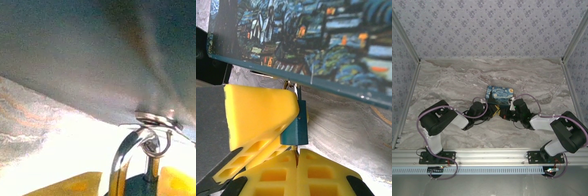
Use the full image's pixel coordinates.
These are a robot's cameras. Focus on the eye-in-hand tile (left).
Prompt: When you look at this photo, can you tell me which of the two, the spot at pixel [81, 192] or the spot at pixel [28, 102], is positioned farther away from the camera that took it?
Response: The spot at pixel [28, 102] is the farther one.

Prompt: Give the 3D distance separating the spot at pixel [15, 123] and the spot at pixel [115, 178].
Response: They're about 0.043 m apart.

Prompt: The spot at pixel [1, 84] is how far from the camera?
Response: 0.095 m.

